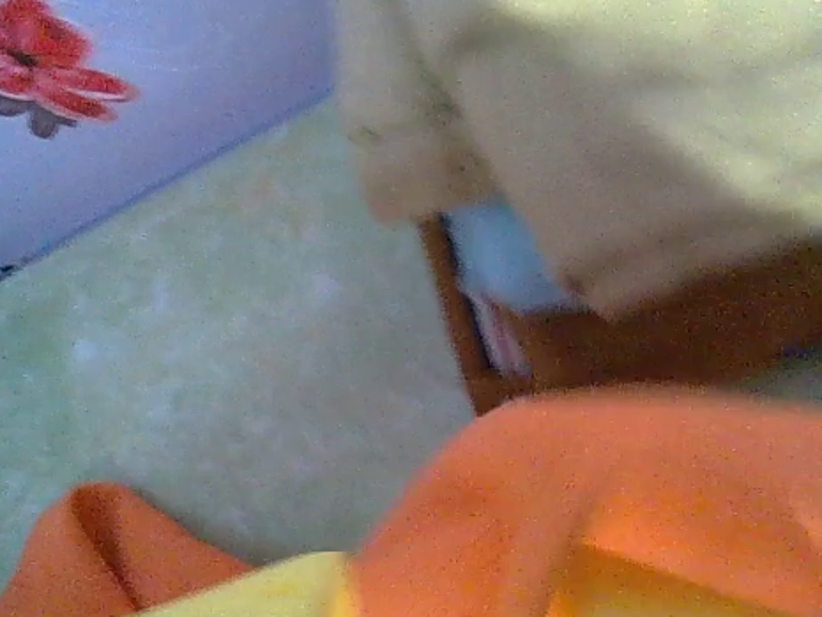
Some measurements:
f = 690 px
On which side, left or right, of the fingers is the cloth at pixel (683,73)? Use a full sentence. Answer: To line up with the cloth at pixel (683,73), the gripper must shift right.
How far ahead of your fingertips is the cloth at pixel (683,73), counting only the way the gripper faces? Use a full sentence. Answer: Moving straight along its axis, the tool tip reaches the level of the cloth at pixel (683,73) after 10 cm.
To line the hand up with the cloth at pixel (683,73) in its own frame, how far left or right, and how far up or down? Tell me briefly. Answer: It's 6 cm to the right and 6 cm up.
